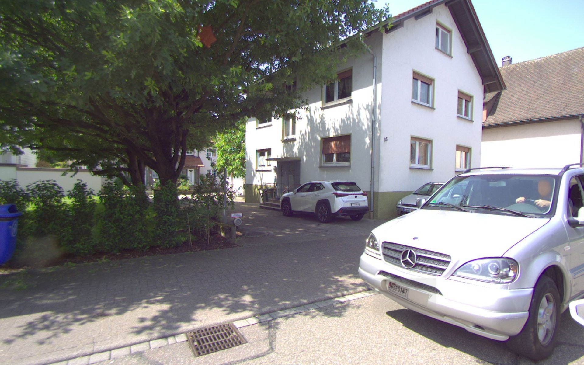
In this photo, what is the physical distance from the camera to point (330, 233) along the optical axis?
784cm

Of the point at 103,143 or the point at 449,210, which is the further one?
the point at 103,143

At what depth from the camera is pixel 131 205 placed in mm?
5779

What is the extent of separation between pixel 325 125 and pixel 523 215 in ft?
37.0

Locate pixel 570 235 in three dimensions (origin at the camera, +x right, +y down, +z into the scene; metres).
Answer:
(2.78, 0.49, 3.01)

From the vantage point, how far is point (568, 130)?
687 inches

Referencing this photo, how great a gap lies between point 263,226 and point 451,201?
6.02 m

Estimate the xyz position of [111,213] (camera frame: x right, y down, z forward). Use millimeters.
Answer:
(-3513, 521, 5751)

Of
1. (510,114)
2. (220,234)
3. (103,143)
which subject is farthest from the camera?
(510,114)

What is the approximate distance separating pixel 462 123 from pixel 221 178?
14163 millimetres

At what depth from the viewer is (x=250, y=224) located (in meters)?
9.60

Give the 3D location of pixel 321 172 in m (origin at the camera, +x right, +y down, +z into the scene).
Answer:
(1.30, -0.56, 14.27)

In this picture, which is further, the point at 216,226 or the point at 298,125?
the point at 298,125

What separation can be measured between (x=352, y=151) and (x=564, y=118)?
47.4 ft

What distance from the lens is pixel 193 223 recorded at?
7.08 metres

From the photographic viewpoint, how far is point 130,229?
5818 mm

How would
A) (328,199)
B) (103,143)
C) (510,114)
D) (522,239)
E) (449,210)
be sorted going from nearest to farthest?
(522,239), (449,210), (328,199), (103,143), (510,114)

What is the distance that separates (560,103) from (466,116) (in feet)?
20.9

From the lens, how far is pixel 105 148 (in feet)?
52.7

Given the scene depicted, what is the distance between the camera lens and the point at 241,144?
26157mm

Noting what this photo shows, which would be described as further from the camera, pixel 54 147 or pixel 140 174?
pixel 140 174

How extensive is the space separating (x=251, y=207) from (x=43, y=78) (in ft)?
39.9

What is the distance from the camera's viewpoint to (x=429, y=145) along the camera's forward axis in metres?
14.3
